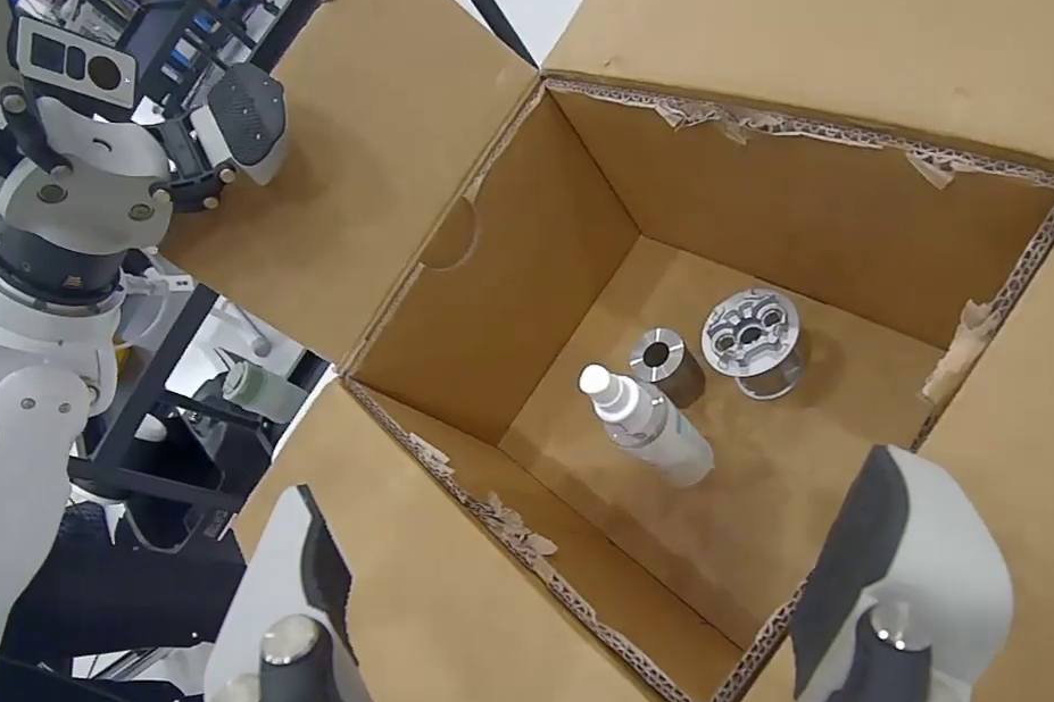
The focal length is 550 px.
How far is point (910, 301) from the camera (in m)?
0.302
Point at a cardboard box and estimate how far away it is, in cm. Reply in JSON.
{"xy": [869, 105], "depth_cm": 21.7}
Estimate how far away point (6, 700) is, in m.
0.588
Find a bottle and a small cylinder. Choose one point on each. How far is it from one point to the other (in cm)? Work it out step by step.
Bottle: at (647, 425), depth ~ 29.1 cm
Small cylinder: at (662, 358), depth ~ 36.8 cm
Difference across the image ~ 4.8 cm
Depth difference = 36.8 - 29.1 = 7.7 cm
Total distance = sqrt(difference across the image**2 + depth difference**2) = sqrt(4.8**2 + 7.7**2) = 9.1 cm
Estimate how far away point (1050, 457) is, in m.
0.158
